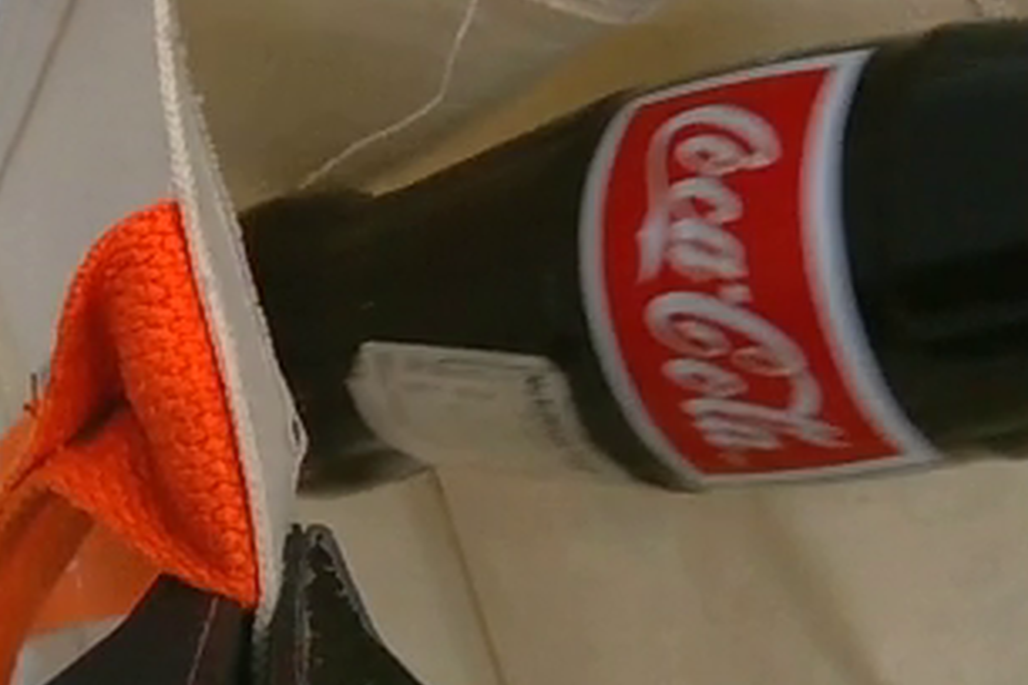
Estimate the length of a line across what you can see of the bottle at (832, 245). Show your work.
Real span: about 5.3 cm
Opposite edges: (810, 56), (859, 473)
Span in the image = sqrt((859 - 810)^2 + (473 - 56)^2) = 420 px
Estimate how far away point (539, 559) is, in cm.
35.1
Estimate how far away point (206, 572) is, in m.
0.121
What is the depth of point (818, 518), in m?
0.271
